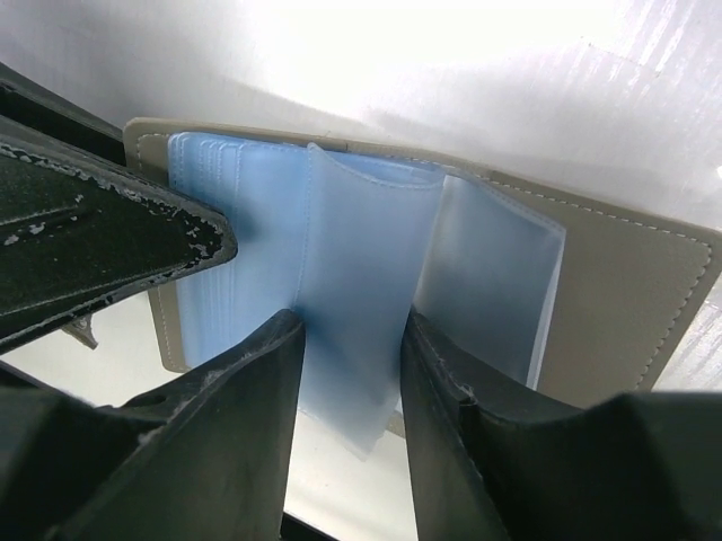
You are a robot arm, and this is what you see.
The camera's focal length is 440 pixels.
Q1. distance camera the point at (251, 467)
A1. 3.2 inches

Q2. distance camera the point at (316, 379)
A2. 6.1 inches

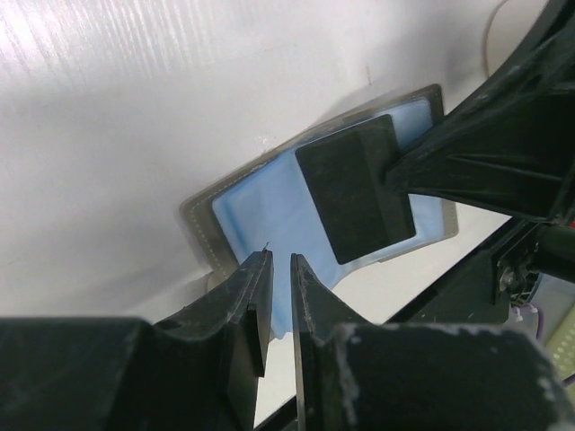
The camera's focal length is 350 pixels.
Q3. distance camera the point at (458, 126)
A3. 6.4 inches

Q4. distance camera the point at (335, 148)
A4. 7.2 inches

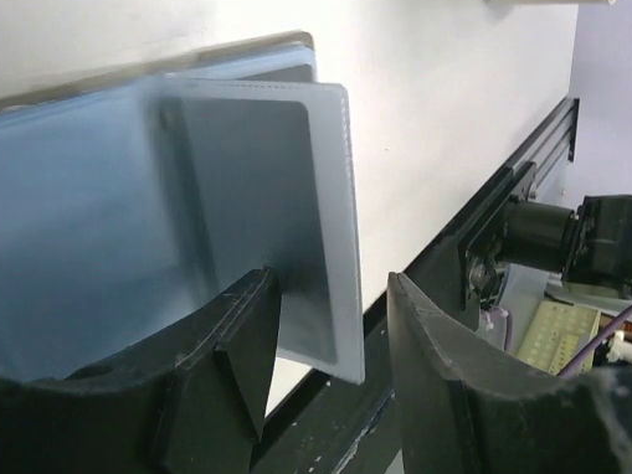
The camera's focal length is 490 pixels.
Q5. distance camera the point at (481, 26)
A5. 13.0 inches

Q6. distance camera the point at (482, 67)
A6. 13.7 inches

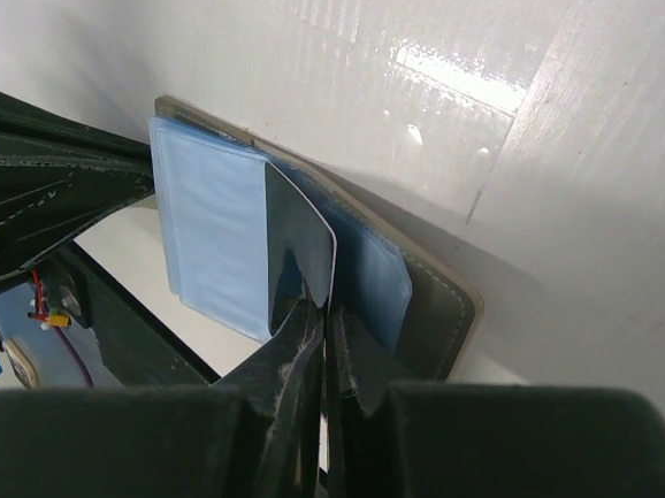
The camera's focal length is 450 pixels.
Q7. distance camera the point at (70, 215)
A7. 7.5 inches

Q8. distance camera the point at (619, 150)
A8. 3.8 inches

